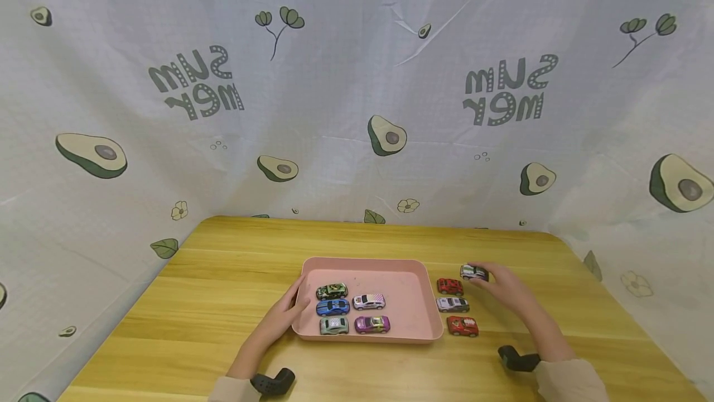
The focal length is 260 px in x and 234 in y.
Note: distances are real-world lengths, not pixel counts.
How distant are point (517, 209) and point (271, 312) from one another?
0.638 m

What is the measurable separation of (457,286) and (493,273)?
0.094m

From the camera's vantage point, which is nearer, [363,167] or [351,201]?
[363,167]

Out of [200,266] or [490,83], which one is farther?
[200,266]

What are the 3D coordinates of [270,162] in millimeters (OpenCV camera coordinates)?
(-178, -100, 613)

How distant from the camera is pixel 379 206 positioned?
70.2 centimetres

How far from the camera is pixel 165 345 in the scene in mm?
453

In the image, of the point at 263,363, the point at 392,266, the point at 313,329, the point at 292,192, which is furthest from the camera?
the point at 292,192

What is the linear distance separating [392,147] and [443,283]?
0.342 m

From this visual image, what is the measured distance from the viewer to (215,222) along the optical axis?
733 mm

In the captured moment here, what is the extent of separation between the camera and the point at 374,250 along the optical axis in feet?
2.084

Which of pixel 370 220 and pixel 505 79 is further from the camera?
pixel 370 220

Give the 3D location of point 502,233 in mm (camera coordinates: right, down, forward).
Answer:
(423, 98, 705)

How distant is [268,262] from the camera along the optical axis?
61.7cm

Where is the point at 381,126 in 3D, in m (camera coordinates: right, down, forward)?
(0.074, -0.173, 0.547)

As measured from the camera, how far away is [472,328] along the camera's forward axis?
0.476 meters

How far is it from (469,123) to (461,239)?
1.073 ft

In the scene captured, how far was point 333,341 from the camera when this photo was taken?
0.467m

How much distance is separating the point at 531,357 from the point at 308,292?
0.394 metres

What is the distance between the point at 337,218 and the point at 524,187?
47.1cm

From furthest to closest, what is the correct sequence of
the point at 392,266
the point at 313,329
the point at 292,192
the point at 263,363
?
the point at 292,192 > the point at 392,266 > the point at 313,329 > the point at 263,363

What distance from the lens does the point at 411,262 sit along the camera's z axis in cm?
60.2

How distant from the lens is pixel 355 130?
56.7 centimetres
